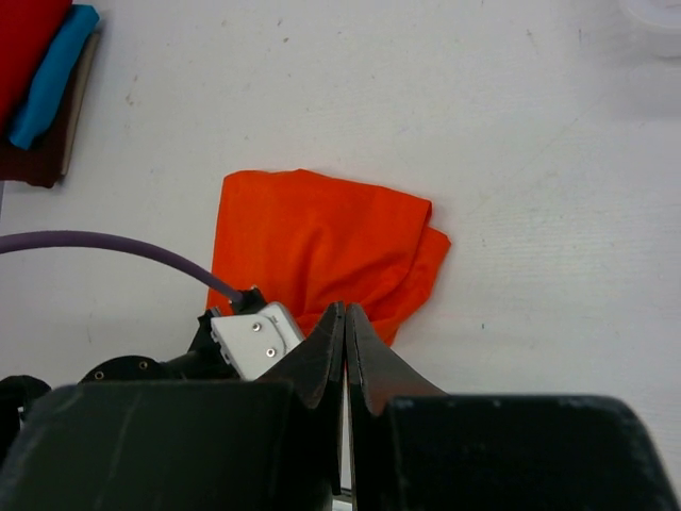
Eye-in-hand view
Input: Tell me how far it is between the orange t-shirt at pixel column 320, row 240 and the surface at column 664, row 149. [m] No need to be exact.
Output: About 0.29 m, straight-line.
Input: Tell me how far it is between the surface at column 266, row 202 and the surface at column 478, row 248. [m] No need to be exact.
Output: About 0.21 m, straight-line.
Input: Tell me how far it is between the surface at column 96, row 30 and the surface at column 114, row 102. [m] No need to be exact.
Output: About 0.14 m, straight-line.
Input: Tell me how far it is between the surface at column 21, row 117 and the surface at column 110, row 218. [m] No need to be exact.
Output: About 0.19 m, straight-line.
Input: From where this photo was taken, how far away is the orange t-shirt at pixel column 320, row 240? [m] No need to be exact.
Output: Its depth is about 0.40 m.
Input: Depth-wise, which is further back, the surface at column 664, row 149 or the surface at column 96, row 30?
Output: The surface at column 96, row 30 is the more distant one.
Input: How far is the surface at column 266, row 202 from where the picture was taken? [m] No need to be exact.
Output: 0.43 m from the camera.
